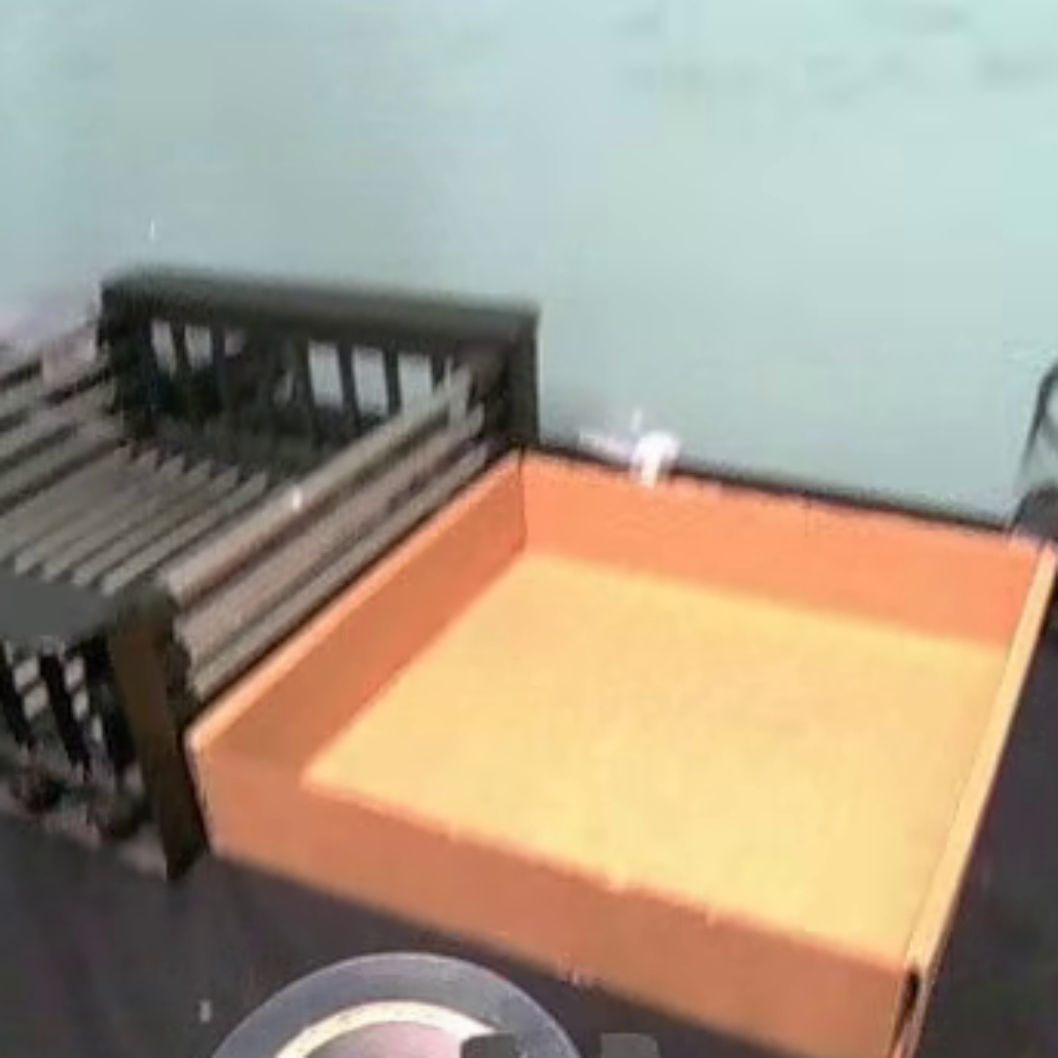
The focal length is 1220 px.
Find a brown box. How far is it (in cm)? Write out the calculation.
Pixel: (664, 738)
Endpoints: (317, 620), (975, 820)
Apparent size = √((975 − 317)² + (820 − 620)²) = 688 px
Real size ≈ 19.9 cm
Distance = focal length × real size ÷ apparent size = 1220 × 19.9 ÷ 688 = 35.3 cm
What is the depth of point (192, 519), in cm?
51.2
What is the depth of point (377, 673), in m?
0.41
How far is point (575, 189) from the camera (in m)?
0.52
